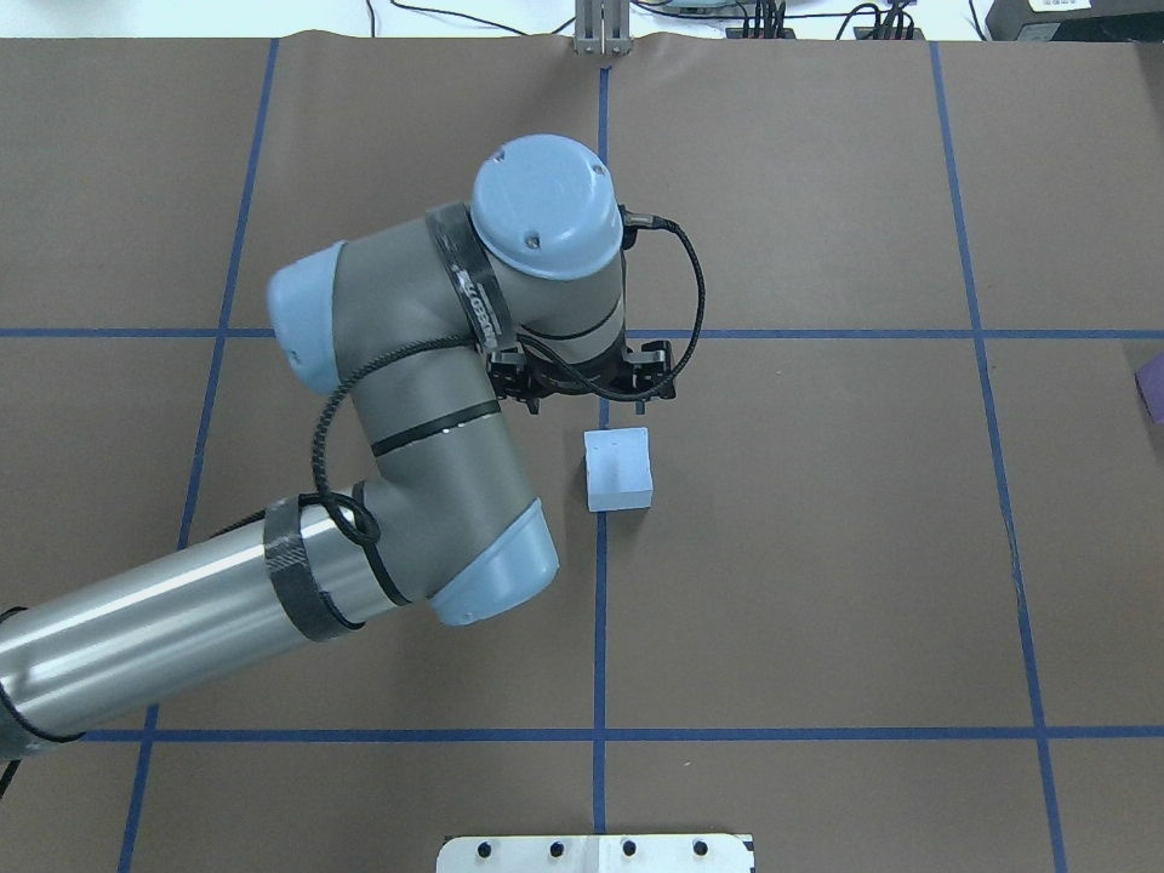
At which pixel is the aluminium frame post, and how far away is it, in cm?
(602, 27), 99.1 cm
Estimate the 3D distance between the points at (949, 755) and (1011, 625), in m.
0.14
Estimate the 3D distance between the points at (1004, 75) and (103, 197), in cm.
105.8
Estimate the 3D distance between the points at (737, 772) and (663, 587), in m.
0.17
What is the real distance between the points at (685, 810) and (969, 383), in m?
0.51
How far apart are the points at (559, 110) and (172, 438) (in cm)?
56.3
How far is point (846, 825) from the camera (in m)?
0.73
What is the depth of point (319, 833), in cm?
72.7
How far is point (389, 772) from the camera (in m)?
0.74
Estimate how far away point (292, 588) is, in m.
0.44
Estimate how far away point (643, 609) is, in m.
0.80
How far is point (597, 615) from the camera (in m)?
0.79
